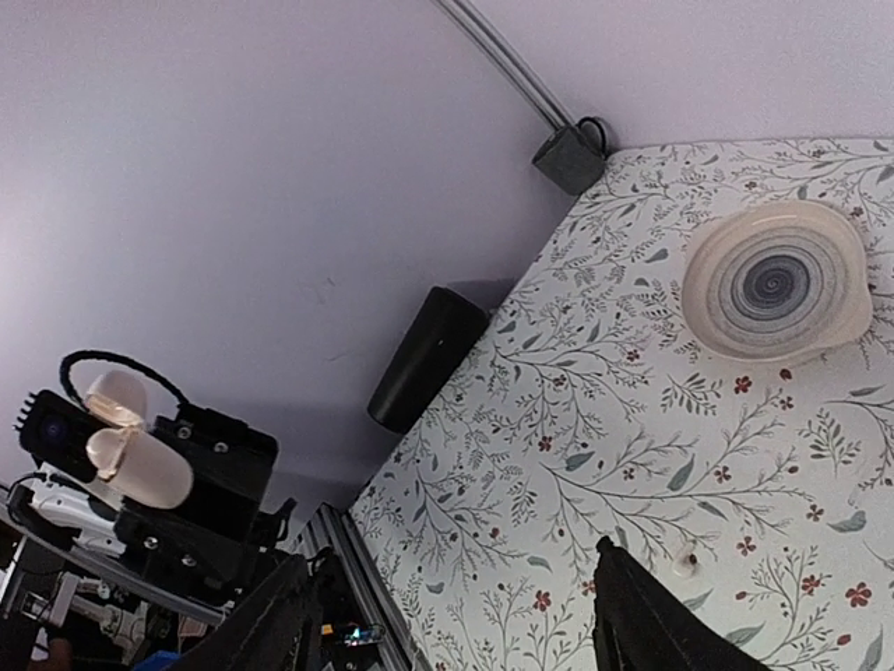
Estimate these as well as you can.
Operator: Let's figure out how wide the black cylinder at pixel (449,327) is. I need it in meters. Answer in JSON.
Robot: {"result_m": 0.081}
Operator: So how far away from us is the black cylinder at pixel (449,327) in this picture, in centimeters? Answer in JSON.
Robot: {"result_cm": 65.7}
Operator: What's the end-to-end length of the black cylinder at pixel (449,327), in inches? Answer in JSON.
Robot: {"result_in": 8.4}
